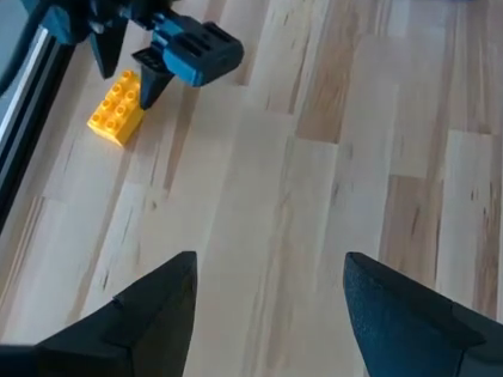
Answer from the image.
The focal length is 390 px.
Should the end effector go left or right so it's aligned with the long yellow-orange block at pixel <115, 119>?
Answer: left
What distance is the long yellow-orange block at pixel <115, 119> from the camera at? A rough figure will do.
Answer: 339mm
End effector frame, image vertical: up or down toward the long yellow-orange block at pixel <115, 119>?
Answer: up
